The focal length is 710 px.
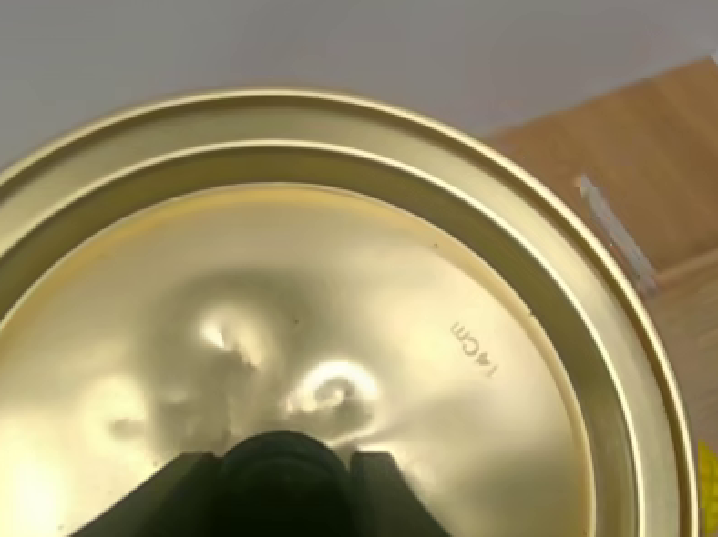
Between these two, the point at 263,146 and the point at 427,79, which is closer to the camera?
the point at 263,146

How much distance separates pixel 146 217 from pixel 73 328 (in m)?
0.029

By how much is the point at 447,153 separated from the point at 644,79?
44.8 cm

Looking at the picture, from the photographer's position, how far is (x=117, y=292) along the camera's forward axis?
0.156 m

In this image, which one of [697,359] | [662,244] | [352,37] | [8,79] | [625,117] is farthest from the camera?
[625,117]

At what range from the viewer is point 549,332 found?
0.158 metres

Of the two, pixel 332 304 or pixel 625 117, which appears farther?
pixel 625 117

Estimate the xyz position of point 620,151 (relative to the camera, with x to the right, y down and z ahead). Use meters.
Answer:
(0.188, -0.084, 0.512)

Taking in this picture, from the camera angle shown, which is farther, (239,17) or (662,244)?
(662,244)

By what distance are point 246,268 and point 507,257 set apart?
2.31 inches

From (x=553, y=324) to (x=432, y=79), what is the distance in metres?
0.306

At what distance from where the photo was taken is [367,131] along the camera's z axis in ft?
0.532

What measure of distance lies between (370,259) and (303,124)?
3.4 cm

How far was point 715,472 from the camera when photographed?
0.340 m

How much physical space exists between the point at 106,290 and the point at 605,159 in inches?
16.93

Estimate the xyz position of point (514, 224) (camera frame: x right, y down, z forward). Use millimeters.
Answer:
(35, -10, 159)

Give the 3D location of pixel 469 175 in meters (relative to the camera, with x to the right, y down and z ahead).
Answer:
(0.025, -0.021, 0.161)

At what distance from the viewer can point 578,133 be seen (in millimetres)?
520

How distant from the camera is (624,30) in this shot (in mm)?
483

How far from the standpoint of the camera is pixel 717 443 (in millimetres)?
402

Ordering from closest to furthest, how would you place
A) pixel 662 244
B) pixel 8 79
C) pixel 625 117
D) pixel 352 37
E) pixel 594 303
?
pixel 594 303 → pixel 8 79 → pixel 352 37 → pixel 662 244 → pixel 625 117

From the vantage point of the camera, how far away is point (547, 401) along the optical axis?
15.6cm

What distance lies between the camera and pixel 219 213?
6.39 inches
